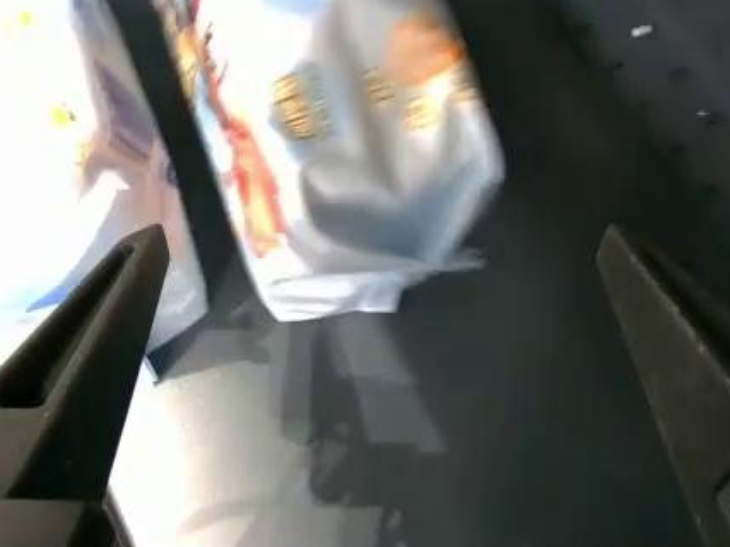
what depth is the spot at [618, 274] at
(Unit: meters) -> 0.115 meters
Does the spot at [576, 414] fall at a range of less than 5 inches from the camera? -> Nope
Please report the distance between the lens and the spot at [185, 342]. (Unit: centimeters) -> 22.7 centimeters
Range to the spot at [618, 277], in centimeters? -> 11.5 centimeters
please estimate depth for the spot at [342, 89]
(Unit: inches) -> 5.9 inches
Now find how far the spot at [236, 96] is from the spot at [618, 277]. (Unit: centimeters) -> 10.4 centimeters
